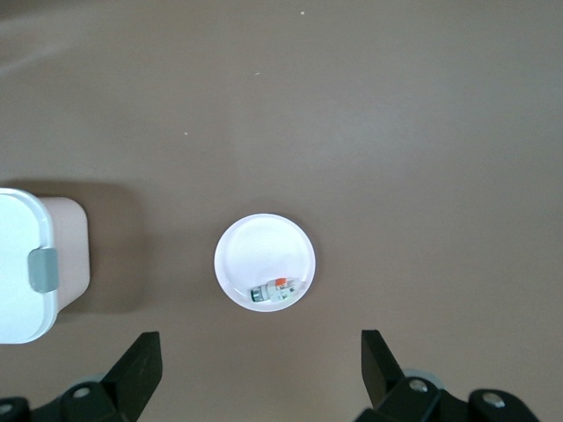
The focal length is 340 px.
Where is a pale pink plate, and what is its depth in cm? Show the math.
Location: (251, 246)
Endpoints: (214, 262), (315, 262)
Span in the image = 315 - 214 = 101 px
Actual span ≈ 18.6 cm
Distance from the camera = focal length · actual span / span in the image = 340 · 18.6 / 101 = 62.6 cm
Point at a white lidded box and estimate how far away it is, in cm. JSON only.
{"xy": [18, 264], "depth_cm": 49.7}
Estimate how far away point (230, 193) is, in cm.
62.9
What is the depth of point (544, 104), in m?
0.587
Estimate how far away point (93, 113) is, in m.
0.623
